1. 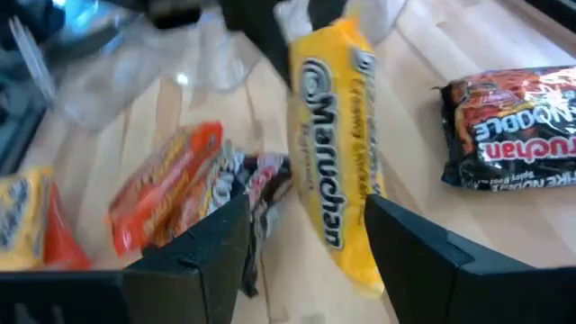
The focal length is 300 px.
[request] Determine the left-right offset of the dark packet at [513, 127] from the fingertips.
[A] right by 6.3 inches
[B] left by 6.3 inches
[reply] [A]
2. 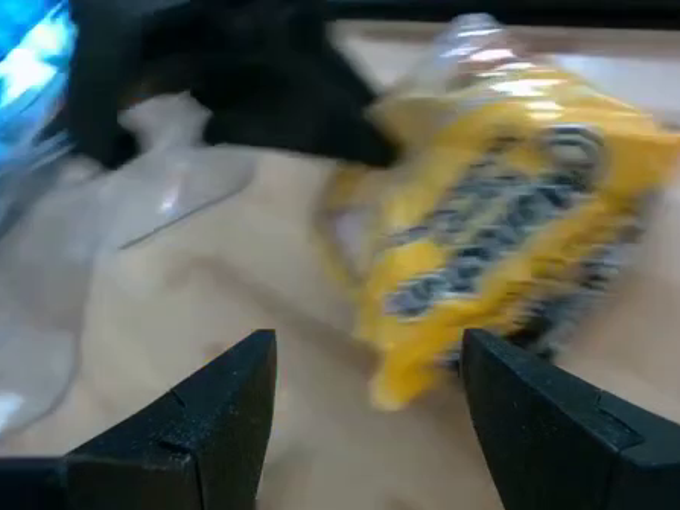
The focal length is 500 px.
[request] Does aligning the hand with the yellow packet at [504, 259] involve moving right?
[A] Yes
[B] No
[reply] [A]
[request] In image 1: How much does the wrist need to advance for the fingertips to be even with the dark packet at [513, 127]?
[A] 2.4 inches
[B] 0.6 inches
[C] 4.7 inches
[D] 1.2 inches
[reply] [C]
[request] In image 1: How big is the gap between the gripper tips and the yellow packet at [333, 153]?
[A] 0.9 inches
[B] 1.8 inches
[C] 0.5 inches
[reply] [B]
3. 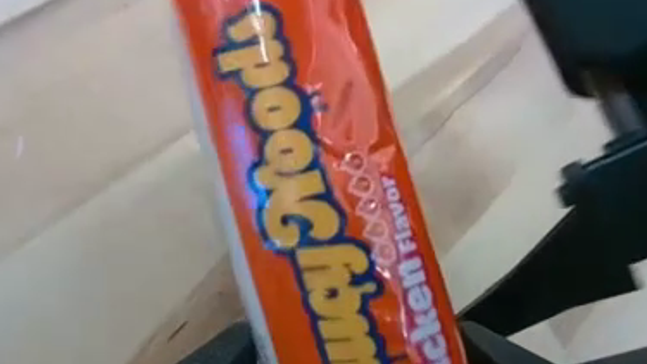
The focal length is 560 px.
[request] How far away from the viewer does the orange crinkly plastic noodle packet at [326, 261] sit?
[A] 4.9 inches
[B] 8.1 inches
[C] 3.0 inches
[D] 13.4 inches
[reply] [C]
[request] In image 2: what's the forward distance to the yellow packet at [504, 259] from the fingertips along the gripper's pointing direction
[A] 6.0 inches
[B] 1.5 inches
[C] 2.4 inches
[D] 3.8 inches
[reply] [C]
